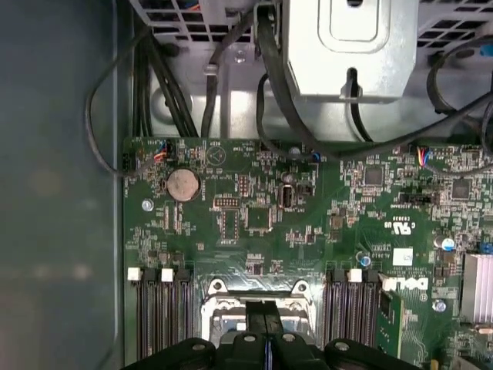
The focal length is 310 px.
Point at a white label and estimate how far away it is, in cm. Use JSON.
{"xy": [403, 254], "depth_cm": 20.1}
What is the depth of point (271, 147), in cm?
19.0
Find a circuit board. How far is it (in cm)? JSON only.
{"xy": [249, 217], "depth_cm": 20.0}
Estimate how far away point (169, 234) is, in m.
0.201
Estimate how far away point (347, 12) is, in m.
0.112
